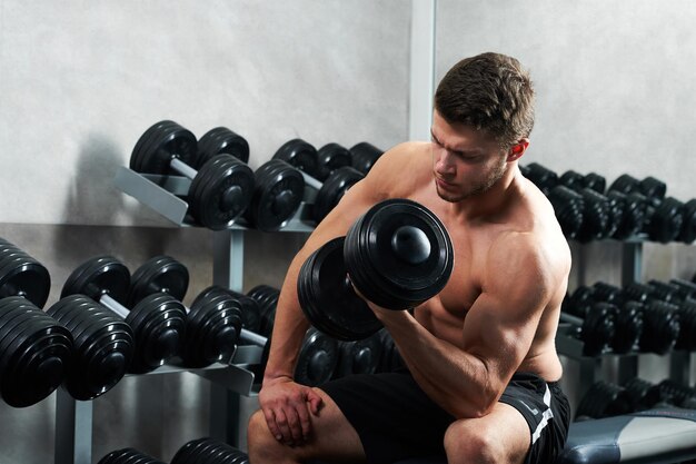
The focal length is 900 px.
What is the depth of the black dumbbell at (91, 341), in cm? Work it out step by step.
Endpoints: (73, 294), (99, 397)
Actual size ≈ 27.3 cm
Apparent size = √((99 - 73)² + (397 - 294)²) = 106 px
Distance from the camera = focal length × actual size / apparent size = 900 × 27.3 / 106 = 231.8 cm
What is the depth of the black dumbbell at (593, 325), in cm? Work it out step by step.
Endpoints: (566, 299), (611, 342)
Actual size ≈ 24.8 cm
Apparent size = √((611 - 566)² + (342 - 299)²) = 62 px
Distance from the camera = focal length × actual size / apparent size = 900 × 24.8 / 62 = 360.0 cm
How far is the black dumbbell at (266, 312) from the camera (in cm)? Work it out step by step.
Endpoints: (268, 284), (259, 333)
Actual size ≈ 17.0 cm
Apparent size = √((268 - 259)² + (333 - 284)²) = 50 px
Distance from the camera = focal length × actual size / apparent size = 900 × 17.0 / 50 = 306.0 cm
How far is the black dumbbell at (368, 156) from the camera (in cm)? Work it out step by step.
Endpoints: (372, 144), (353, 167)
Actual size ≈ 11.9 cm
Apparent size = √((372 - 353)² + (167 - 144)²) = 30 px
Distance from the camera = focal length × actual size / apparent size = 900 × 11.9 / 30 = 357.0 cm
